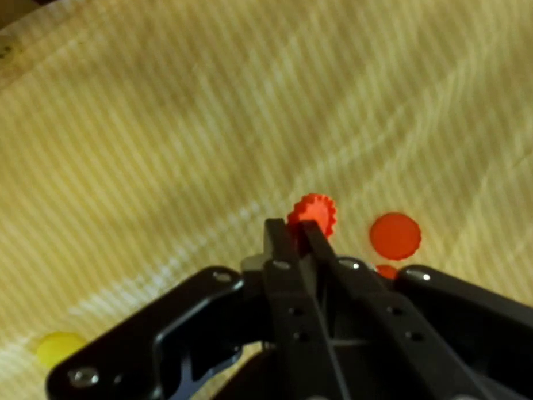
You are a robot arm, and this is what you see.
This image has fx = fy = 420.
Horizontally in the photo, is the path from the yellow disc at 61,344 to the orange disc at 393,231 to the right or to the left?
right
Does the orange disc at 393,231 measure more than 2 cm in width? (Y/N)
Y
In the image, should the yellow disc at 61,344 move up or down to reach the orange disc at 393,231?
up
